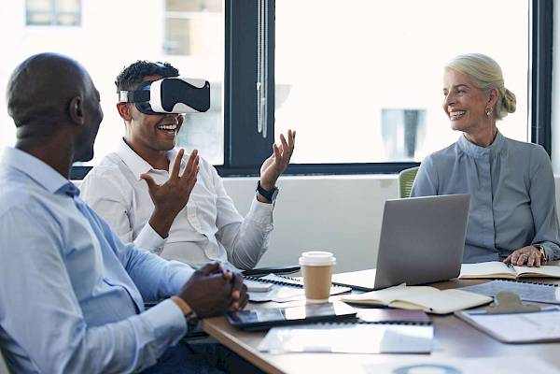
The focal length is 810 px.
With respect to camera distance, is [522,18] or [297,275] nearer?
[297,275]

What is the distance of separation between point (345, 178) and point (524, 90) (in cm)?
114

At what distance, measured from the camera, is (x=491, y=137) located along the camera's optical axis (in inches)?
117

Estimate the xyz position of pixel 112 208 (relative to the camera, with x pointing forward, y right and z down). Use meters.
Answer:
(2.49, -0.52, 0.07)

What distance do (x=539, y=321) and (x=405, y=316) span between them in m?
0.28

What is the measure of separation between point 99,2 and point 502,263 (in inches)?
76.7

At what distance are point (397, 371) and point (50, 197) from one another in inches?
30.1

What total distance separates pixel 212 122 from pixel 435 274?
1647 mm

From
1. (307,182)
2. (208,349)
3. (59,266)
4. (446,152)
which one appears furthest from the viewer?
(307,182)

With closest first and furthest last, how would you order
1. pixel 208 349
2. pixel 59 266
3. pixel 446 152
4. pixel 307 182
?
1. pixel 59 266
2. pixel 208 349
3. pixel 446 152
4. pixel 307 182

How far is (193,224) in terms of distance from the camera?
8.73 feet

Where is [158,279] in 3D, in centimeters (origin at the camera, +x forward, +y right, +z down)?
(202, -31, 23)

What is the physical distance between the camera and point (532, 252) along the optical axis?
2486 millimetres

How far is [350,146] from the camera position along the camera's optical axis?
148 inches

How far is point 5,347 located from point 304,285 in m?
0.72

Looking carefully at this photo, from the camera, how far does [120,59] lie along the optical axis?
334cm

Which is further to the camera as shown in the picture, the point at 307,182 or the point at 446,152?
the point at 307,182

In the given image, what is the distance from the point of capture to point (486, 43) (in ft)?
12.9

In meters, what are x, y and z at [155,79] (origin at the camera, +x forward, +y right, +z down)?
(2.63, -0.41, -0.35)

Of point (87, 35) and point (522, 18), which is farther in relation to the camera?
point (522, 18)

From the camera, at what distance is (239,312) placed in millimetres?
1785

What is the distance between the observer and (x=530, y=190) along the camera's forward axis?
285cm

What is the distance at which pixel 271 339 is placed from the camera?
1586 millimetres
